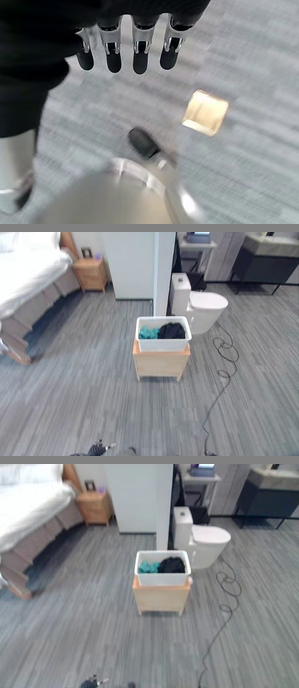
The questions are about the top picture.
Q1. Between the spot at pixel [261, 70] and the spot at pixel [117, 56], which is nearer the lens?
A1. spot at pixel [117, 56]

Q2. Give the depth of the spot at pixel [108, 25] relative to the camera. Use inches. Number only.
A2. 4.6

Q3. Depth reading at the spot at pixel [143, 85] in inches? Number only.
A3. 23.9

